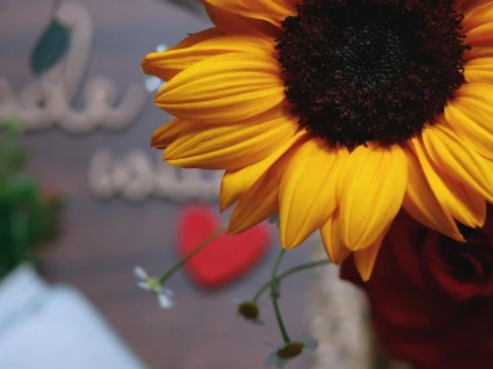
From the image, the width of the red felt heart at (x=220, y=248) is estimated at 1.7 inches.
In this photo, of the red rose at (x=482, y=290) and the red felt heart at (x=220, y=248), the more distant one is the red felt heart.
